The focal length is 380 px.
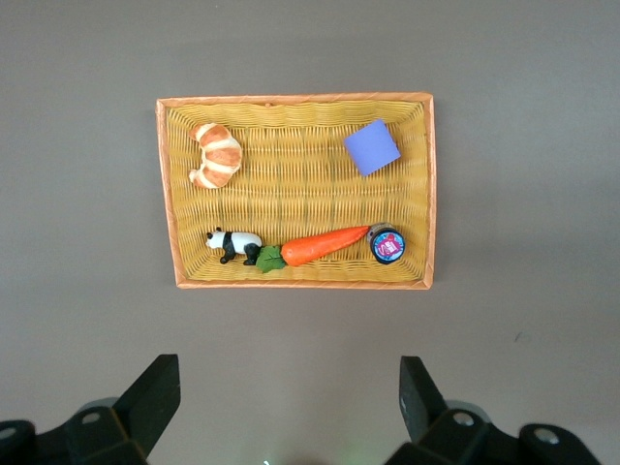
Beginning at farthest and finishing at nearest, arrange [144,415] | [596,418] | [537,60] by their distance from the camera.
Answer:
[596,418], [537,60], [144,415]

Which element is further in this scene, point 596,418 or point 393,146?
point 596,418

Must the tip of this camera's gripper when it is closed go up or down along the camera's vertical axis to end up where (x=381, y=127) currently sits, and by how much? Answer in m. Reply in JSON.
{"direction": "up", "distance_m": 0.213}

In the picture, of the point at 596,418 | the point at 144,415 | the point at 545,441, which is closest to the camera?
the point at 545,441

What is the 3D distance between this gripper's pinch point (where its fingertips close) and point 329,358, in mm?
521

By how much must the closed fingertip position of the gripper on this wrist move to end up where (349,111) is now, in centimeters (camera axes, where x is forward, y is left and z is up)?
(38.3, -6.3, 24.4)

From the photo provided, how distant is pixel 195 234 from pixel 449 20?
508 mm

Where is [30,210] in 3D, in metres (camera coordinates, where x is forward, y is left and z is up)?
(0.637, 0.484, 0.044)

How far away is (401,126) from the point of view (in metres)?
0.57

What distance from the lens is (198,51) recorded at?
1.888ft

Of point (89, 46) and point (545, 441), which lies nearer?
point (545, 441)

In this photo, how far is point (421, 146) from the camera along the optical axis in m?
0.54

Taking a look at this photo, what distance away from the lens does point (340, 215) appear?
608 millimetres

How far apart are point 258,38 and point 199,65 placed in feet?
0.33

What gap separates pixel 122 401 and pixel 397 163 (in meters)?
0.53

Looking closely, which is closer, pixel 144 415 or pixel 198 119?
pixel 144 415

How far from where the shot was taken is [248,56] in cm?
57.3

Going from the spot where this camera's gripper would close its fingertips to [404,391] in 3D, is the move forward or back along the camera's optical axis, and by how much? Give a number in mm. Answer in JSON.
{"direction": "back", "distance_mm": 22}

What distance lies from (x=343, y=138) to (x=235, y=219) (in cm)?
21.7

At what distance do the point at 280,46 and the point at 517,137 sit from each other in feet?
1.28

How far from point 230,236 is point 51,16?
0.44 meters

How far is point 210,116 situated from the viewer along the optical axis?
1.851 feet

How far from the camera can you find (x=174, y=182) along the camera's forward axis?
0.57 metres

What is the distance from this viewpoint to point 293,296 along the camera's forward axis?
0.64 m

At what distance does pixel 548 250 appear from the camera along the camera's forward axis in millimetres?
605

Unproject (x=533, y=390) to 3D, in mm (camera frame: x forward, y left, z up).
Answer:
(653, -386, -271)

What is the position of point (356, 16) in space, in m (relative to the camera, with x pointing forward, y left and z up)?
(0.555, -0.064, 0.327)
